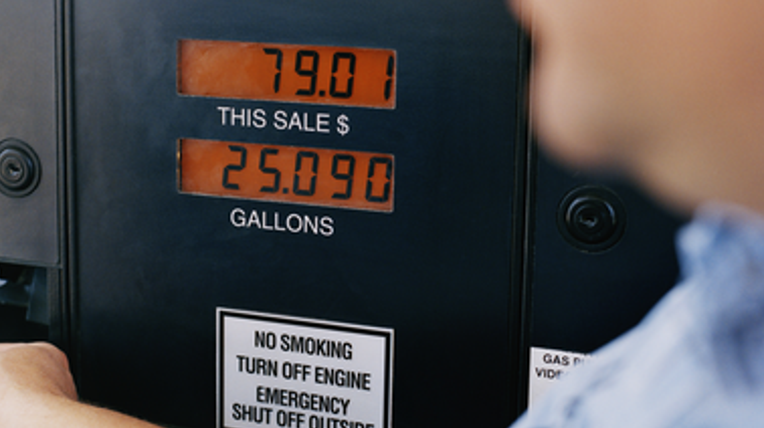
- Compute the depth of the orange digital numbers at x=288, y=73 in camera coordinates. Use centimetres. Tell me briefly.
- The estimated depth of the orange digital numbers at x=288, y=73 from the camera is 68.6 centimetres.
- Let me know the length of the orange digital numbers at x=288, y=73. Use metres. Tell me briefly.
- The overall length of the orange digital numbers at x=288, y=73 works out to 0.106 metres.
